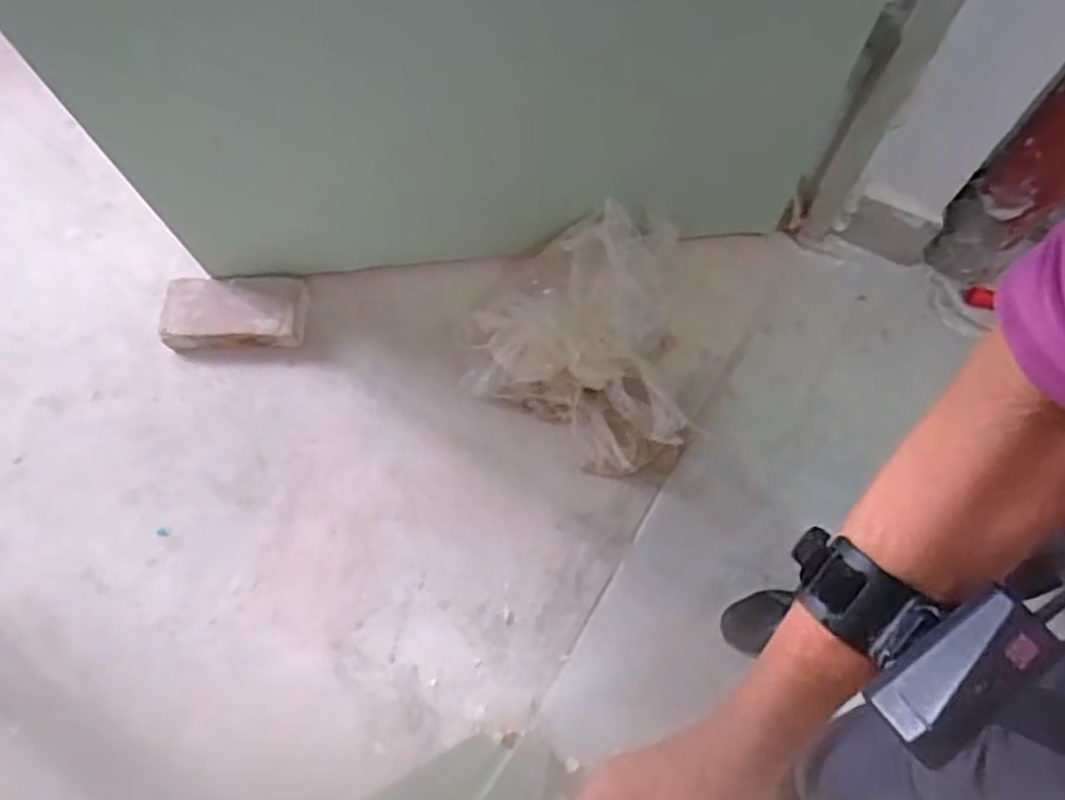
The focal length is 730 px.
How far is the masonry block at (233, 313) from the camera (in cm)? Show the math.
Edge pixels: (160, 313), (307, 311)
Physical size ≈ 25.4 cm
Size in the image = √((307 − 160)² + (313 − 311)²) = 147 px
Depth = focal length × physical size / size in the image = 730 × 25.4 / 147 = 126.1 cm
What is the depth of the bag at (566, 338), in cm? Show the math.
Edge pixels: (608, 199), (606, 476)
Physical size ≈ 43.0 cm
Size in the image = √((608 − 606)² + (476 − 199)²) = 277 px
Depth = focal length × physical size / size in the image = 730 × 43.0 / 277 = 113.3 cm
